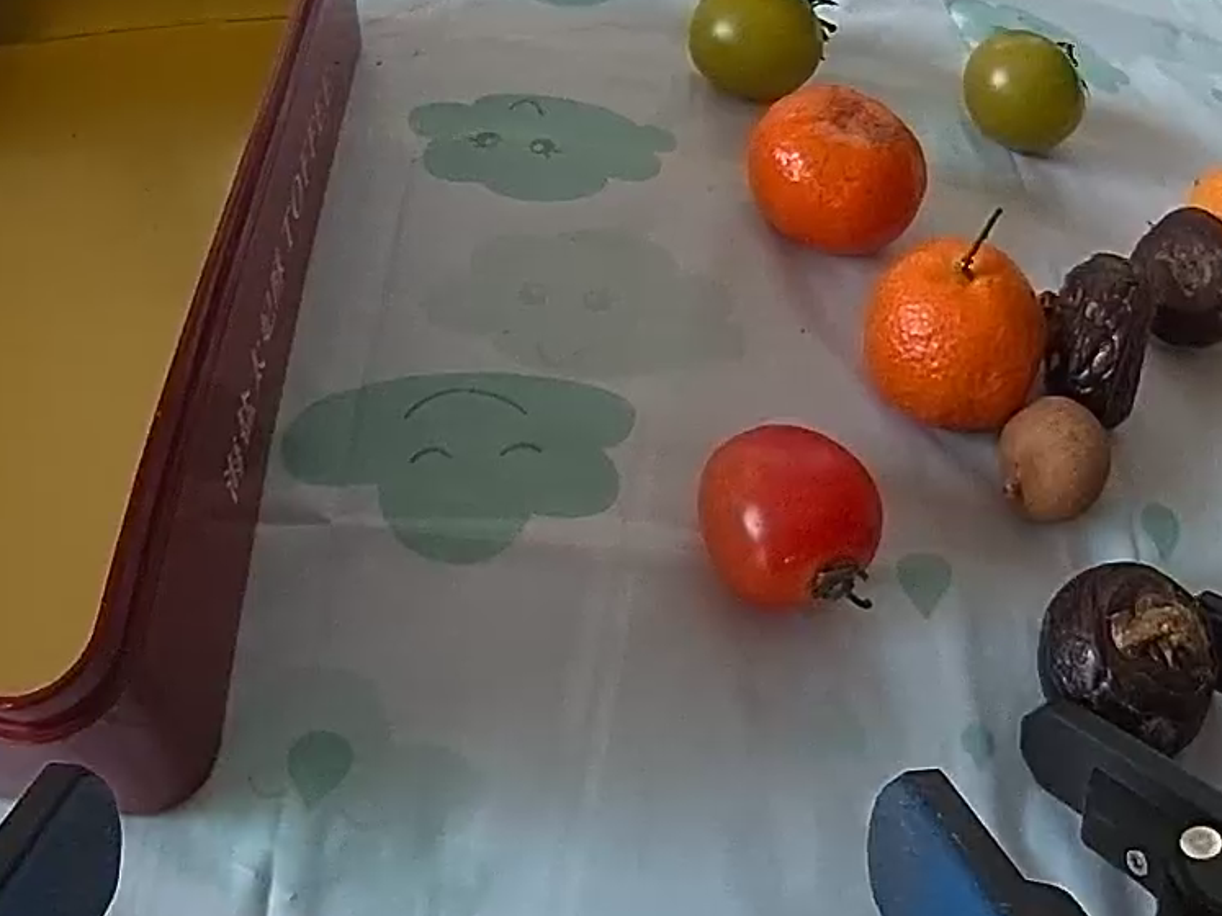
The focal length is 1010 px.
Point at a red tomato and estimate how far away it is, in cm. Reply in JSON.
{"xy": [792, 512], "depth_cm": 16.3}
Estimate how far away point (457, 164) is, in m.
0.246
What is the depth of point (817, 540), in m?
0.162
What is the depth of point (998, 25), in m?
0.290
